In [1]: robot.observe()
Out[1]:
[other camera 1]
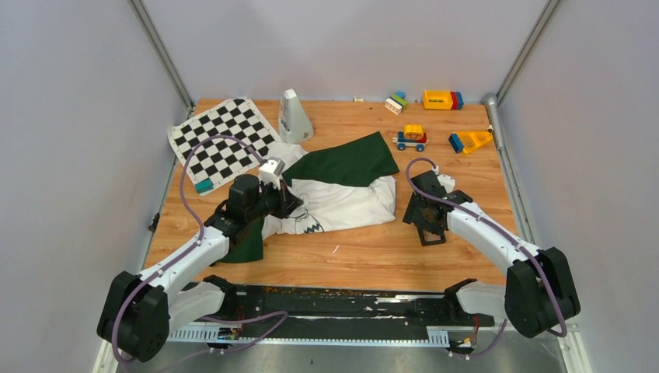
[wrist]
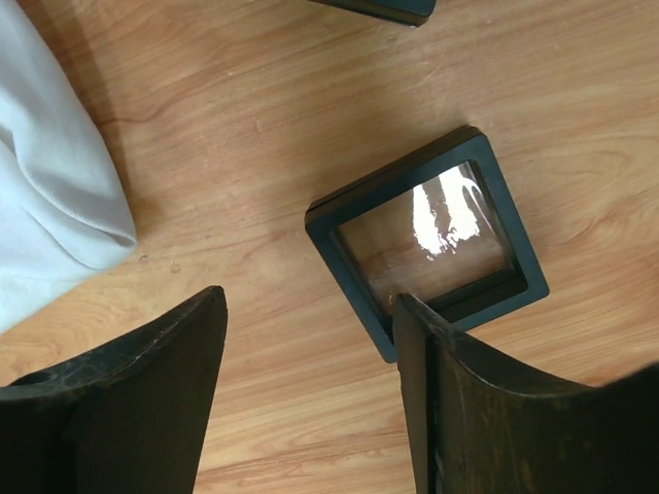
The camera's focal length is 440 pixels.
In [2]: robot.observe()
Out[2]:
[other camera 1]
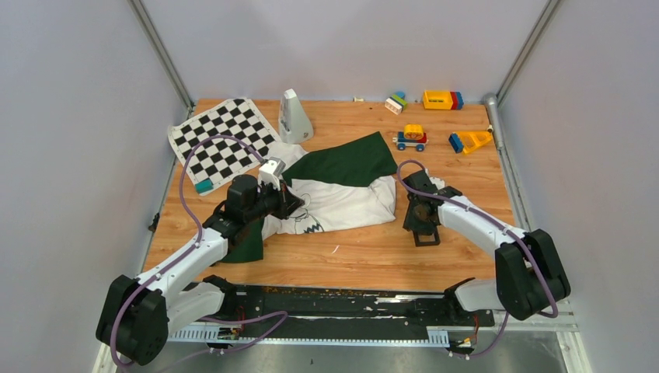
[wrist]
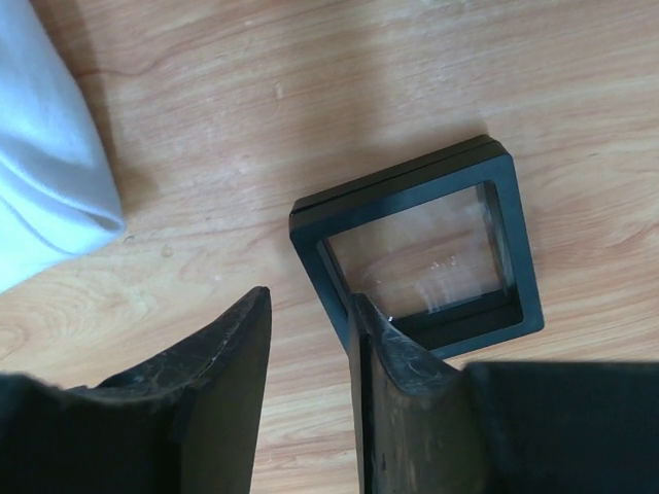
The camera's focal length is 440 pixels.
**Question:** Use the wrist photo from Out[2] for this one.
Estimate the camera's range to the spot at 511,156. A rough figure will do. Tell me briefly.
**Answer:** Looks like 132 millimetres.

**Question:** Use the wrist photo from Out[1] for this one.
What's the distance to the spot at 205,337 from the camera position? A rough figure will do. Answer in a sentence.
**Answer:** That's 122 millimetres.

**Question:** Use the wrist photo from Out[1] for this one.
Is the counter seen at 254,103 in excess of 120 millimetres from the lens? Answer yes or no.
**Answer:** Yes.

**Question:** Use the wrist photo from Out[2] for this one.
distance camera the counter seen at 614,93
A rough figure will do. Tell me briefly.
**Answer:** About 134 millimetres.

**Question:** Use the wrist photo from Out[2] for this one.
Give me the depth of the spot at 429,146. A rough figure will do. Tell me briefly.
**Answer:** Maybe 143 millimetres.

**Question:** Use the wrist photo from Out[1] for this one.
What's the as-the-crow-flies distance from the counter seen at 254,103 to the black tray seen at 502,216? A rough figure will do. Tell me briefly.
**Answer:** Straight line: 100 millimetres.

